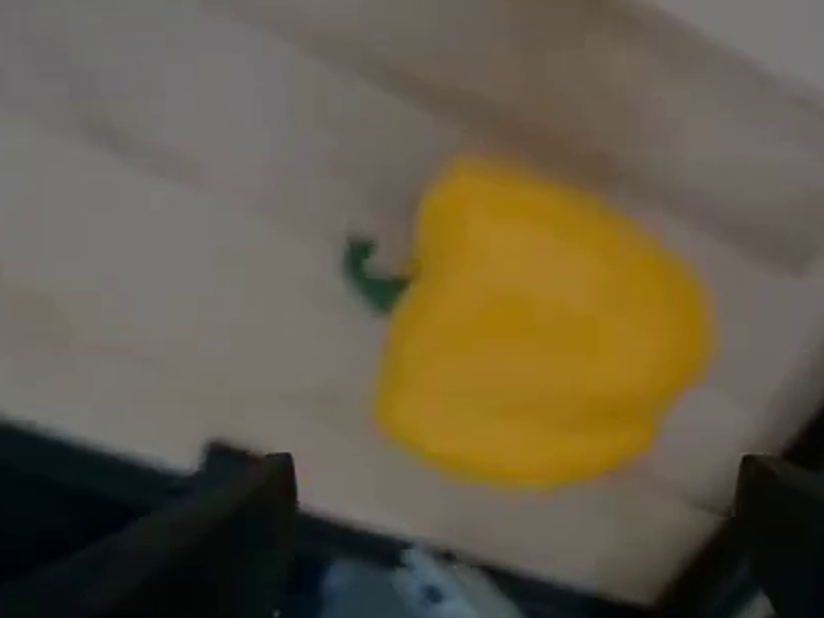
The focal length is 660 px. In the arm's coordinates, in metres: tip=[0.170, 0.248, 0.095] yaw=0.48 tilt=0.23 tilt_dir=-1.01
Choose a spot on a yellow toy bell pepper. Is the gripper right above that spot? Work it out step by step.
Yellow toy bell pepper: pixel (538, 328)
Going straight down, the gripper lands at: (505, 322)
Error right in the image: about 0.008 m
Error up in the image: about -0.001 m
Image right, in the arm's axes = (cos(yaw), sin(yaw)) = (cos(0.48), sin(0.48)) = (0.887, 0.462)
Image up, in the arm's axes = (-sin(yaw), cos(yaw)) = (-0.462, 0.887)
Move = error right * image right + error up * image up = 0.008 * (0.887, 0.462) + (-0.001) * (-0.462, 0.887) = (0.008, 0.003) m
New position = tip + move = (0.170, 0.248) + (0.008, 0.003) = (0.178, 0.251) m
Distance to move = sqrt(0.008^2 + 0.003^2) = 0.009 m
Lined up (within 0.02 m)? 0.009 < 0.02, so yes
